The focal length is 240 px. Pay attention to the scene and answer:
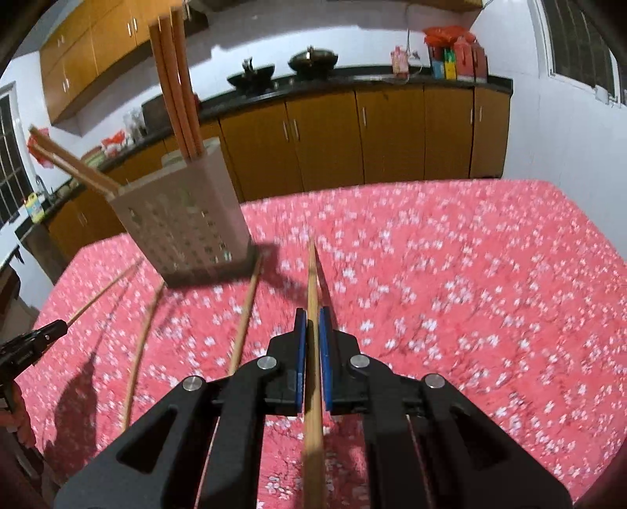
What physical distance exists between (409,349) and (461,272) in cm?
10.5

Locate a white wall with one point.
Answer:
(557, 137)

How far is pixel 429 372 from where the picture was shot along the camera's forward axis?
0.492 feet

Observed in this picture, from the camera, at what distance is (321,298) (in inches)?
8.78

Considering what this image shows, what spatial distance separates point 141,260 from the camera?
0.329m

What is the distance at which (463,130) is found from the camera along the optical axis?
3.804 ft

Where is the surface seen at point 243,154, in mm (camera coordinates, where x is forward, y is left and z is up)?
(1244, 388, 565)

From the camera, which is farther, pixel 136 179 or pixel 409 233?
pixel 136 179

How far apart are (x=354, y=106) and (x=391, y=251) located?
1.160 metres

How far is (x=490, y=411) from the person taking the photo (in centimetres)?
11.0

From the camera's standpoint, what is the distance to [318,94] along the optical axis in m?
1.054

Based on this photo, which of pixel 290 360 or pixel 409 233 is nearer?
pixel 290 360

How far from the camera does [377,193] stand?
0.350m

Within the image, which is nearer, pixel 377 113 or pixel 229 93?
pixel 377 113

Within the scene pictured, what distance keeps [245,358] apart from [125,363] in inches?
6.12

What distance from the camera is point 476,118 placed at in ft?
3.575

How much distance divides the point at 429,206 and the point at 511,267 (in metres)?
0.145

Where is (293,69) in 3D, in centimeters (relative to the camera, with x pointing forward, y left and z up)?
(117.0, 12.1, 114.5)
